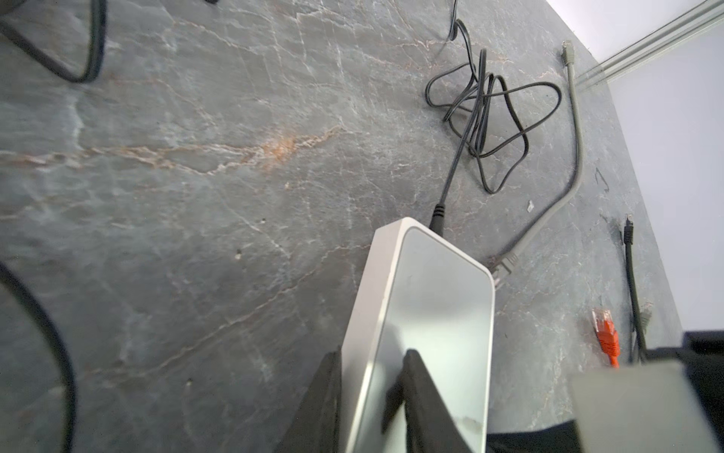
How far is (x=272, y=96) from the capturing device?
118 millimetres

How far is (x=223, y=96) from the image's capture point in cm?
10.6

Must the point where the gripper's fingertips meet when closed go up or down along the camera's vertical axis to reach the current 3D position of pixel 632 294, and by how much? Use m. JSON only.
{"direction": "down", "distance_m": 0.032}

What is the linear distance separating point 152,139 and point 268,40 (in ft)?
0.229

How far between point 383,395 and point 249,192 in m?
0.087

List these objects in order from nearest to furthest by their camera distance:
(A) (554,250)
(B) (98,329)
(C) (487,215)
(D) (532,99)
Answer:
1. (B) (98,329)
2. (C) (487,215)
3. (A) (554,250)
4. (D) (532,99)

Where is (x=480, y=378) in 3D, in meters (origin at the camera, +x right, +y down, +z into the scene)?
(0.053, 0.068, 0.119)

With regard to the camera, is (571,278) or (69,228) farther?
(571,278)

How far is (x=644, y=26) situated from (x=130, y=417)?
34.96 inches

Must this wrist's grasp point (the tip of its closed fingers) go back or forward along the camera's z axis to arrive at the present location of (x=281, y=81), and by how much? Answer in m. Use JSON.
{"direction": "forward", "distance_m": 0.028}

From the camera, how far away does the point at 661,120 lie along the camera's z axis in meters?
0.532

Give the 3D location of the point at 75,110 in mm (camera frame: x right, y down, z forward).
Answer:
(-92, -33, 80)

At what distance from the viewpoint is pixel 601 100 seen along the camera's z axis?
1.577 ft

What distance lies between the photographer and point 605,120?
0.463 metres

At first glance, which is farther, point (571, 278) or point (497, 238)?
point (571, 278)

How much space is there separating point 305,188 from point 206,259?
0.047m

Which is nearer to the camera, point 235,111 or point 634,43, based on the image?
point 235,111

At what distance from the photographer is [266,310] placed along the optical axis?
9.7cm

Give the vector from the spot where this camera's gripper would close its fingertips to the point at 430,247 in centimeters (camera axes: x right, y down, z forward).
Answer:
(3.0, -4.0, 2.2)

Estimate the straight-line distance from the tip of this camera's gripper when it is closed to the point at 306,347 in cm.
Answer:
2.5

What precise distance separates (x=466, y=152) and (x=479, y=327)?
0.121 metres

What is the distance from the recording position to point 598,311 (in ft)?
0.851

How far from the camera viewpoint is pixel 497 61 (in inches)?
10.25

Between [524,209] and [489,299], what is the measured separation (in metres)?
0.126

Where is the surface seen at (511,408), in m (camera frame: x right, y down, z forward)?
(0.090, 0.108, 0.158)

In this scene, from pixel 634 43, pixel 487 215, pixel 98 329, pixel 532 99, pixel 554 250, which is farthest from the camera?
pixel 634 43

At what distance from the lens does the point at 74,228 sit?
0.245 ft
